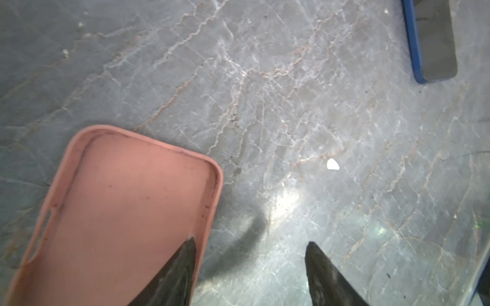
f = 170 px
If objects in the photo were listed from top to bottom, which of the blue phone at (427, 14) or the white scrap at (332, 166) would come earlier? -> the blue phone
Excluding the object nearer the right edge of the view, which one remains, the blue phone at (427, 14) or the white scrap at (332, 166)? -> the white scrap
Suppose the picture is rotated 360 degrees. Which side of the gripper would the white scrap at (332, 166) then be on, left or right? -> right
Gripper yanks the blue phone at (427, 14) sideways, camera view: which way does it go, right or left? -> left
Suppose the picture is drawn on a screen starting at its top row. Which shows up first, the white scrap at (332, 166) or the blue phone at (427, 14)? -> the blue phone
